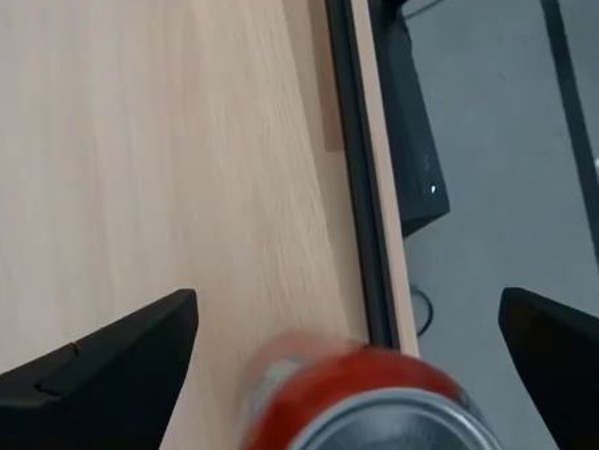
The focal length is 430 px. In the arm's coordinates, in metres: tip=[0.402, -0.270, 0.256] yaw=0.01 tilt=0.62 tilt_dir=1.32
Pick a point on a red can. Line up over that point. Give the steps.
Red can: pixel (364, 407)
Spot straight below the gripper: (295, 319)
Offset right in the image ≈ 0.000 m
Offset up in the image ≈ -0.024 m
Image right, in the arm's axes = (cos(yaw), sin(yaw)) = (cos(0.01), sin(0.01)) = (1.000, 0.010)
Image up, in the arm's axes = (-sin(yaw), cos(yaw)) = (-0.010, 1.000)
Move = offset right × image right + offset up × image up = 0.000 × (1.000, 0.010) + (-0.024) × (-0.010, 1.000) = (0.000, -0.024) m
New position = tip + move = (0.402, -0.270) + (0.000, -0.024) = (0.402, -0.294) m
Length of the move = √(0.000² + (-0.024)²) = 0.024 m
Lined up before moving (within 0.02 m)? 0.024 ≥ 0.02, so no
